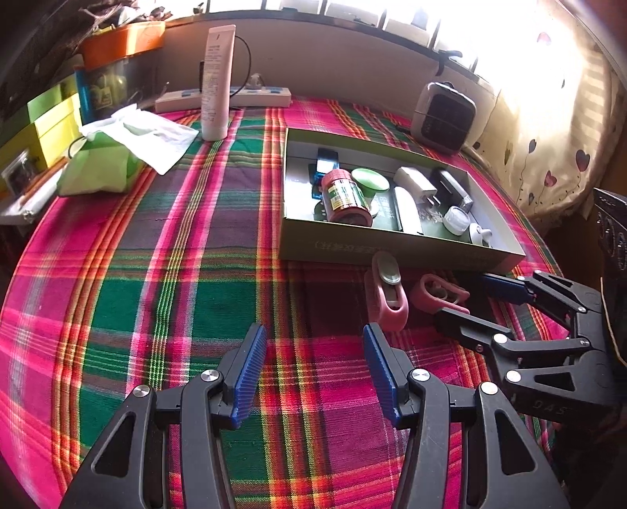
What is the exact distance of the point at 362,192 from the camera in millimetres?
185

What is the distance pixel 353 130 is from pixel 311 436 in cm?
39.6

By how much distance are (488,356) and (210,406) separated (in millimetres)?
135

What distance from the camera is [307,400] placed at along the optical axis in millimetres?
110

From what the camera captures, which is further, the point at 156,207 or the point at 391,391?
the point at 156,207

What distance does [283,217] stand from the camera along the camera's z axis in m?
0.130

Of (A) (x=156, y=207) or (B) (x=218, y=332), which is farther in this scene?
(A) (x=156, y=207)

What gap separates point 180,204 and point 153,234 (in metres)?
0.037

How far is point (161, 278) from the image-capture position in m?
0.134

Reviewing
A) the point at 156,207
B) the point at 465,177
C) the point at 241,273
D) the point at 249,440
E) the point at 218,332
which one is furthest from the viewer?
the point at 465,177

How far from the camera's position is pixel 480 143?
1.662ft

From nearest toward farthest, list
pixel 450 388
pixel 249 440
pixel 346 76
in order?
pixel 450 388 → pixel 249 440 → pixel 346 76

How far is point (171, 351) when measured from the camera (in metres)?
0.110

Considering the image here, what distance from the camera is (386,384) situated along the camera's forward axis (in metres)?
0.078

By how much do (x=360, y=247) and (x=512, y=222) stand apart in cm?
33.7

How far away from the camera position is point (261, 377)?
0.113m

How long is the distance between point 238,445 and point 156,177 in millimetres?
237

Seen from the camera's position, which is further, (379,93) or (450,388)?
(379,93)

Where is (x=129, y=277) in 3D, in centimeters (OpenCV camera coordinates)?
(-12.3, 0.7, 12.8)

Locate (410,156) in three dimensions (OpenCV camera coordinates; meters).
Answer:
(0.115, -0.129, 0.247)

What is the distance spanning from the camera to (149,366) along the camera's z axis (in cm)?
10.1

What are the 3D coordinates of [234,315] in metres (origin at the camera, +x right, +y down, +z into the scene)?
(-0.044, 0.028, 0.131)

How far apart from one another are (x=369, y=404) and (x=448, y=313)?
2.82 inches
